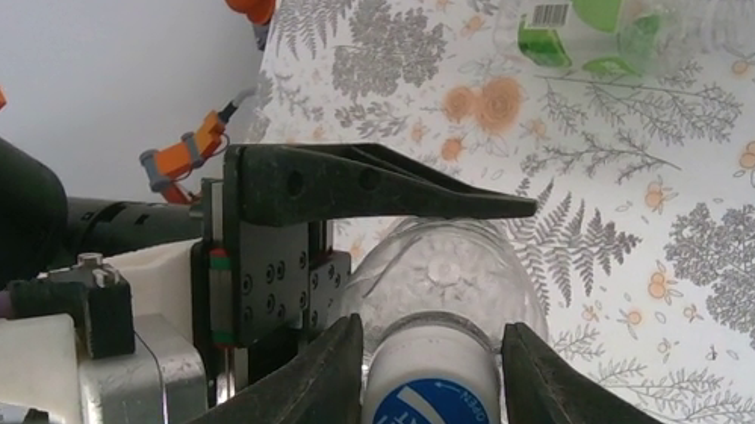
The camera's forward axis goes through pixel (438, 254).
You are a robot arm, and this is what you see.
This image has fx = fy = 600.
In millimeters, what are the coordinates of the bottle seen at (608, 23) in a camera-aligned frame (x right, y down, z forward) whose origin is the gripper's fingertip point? (105, -159, 209)
